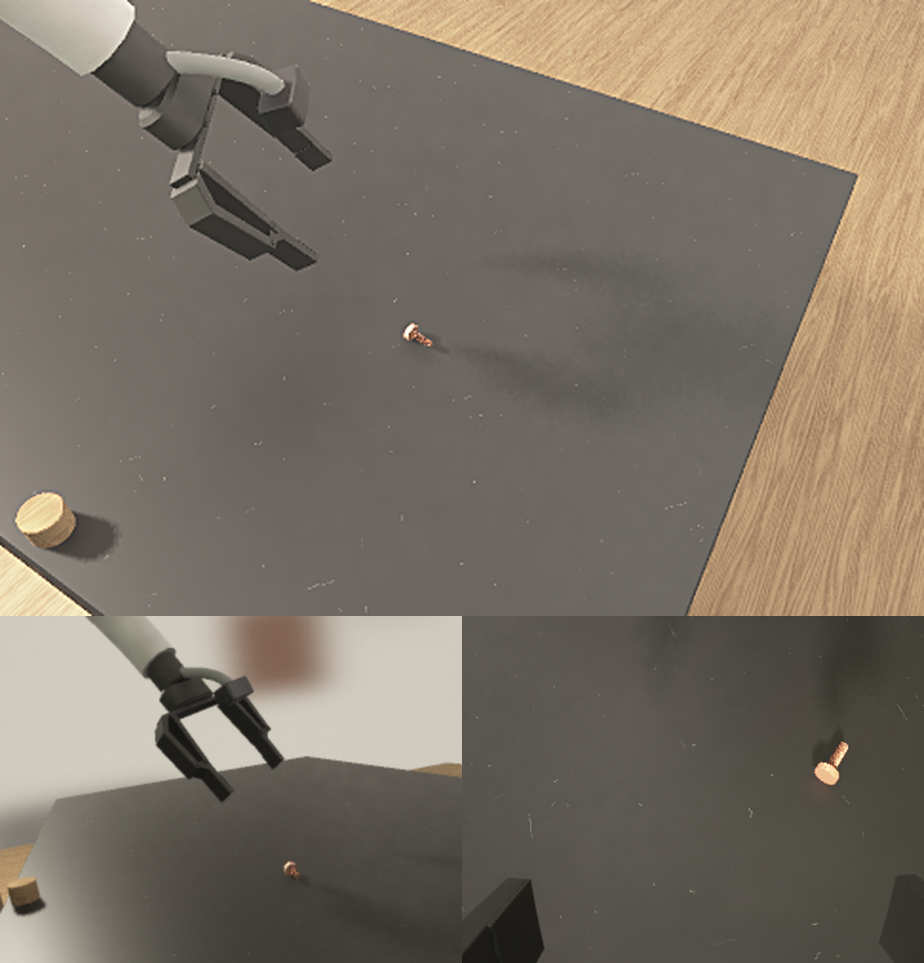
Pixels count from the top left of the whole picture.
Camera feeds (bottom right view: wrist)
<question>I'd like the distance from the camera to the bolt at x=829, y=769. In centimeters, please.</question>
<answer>Approximately 19cm.</answer>
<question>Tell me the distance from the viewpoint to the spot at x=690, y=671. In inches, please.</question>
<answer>Maybe 10in.</answer>
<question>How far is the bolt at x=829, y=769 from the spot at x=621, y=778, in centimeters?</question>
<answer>My estimate is 13cm.</answer>
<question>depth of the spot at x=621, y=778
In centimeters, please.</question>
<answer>Approximately 23cm.</answer>
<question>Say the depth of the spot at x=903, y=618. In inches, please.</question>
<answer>Its depth is about 10in.</answer>
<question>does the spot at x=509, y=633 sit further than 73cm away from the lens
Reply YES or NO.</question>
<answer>NO</answer>
